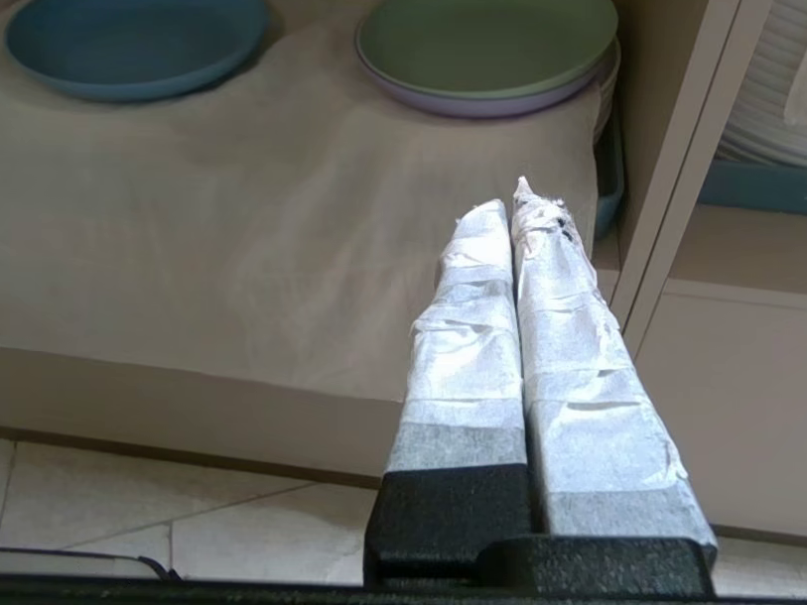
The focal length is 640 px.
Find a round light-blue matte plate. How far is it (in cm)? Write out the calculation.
Pixel: (130, 36)
Endpoints: (5, 35), (262, 35)
Apparent size = 262 - 5 = 257 px
Real size: about 19.6 cm
Depth = focal length * real size / apparent size = 640 * 19.6 / 257 = 48.8 cm
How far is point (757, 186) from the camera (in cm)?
47.9
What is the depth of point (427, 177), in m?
0.435
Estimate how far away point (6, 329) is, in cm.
54.6
